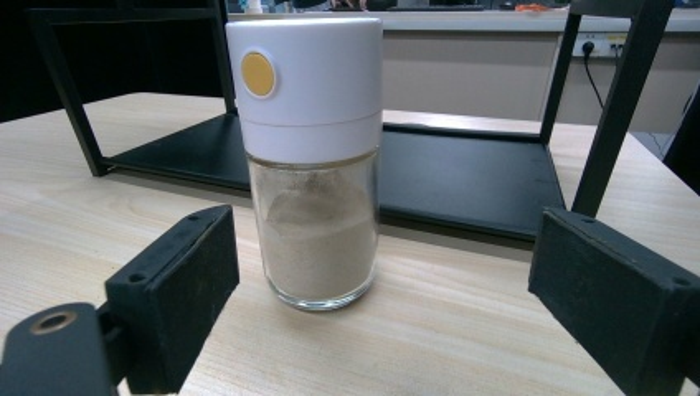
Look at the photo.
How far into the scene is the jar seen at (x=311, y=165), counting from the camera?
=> about 13.3 cm
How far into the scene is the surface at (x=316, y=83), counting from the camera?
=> about 11.6 cm
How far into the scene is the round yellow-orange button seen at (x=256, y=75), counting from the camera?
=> about 11.6 cm
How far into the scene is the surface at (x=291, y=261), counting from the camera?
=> about 16.0 cm
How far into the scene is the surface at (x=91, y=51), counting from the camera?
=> about 119.6 cm
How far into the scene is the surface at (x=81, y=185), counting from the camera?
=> about 30.3 cm
